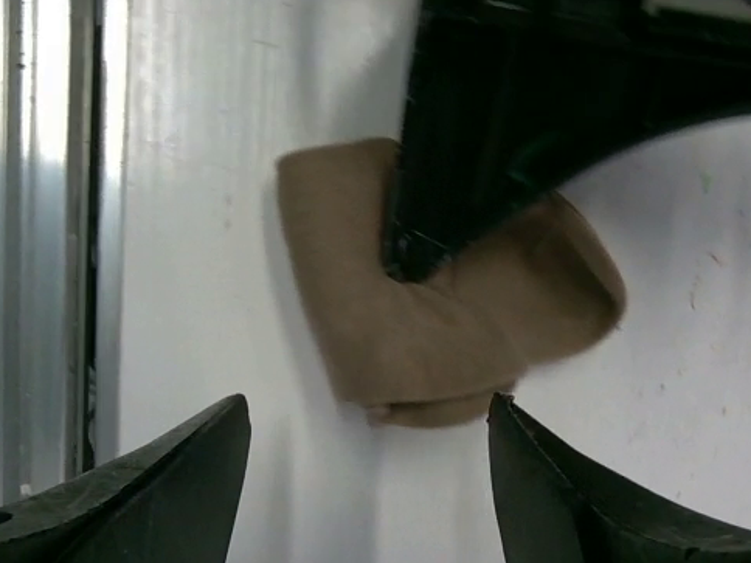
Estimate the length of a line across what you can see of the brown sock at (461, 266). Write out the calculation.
True size ≈ 9.9 cm
Edges: (304, 306), (593, 234)
Size in the image = √((593 − 304)² + (306 − 234)²) = 298 px
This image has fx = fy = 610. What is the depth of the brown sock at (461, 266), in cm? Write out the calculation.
Depth = focal length × true size ÷ size in the image = 610 × 9.9 ÷ 298 = 20.3 cm
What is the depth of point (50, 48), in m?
0.189
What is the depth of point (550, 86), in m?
0.153
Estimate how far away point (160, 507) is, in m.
0.094
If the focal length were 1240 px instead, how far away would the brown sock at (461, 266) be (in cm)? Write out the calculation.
Depth = focal length × true size ÷ size in the image = 1240 × 9.9 ÷ 298 = 41.2 cm
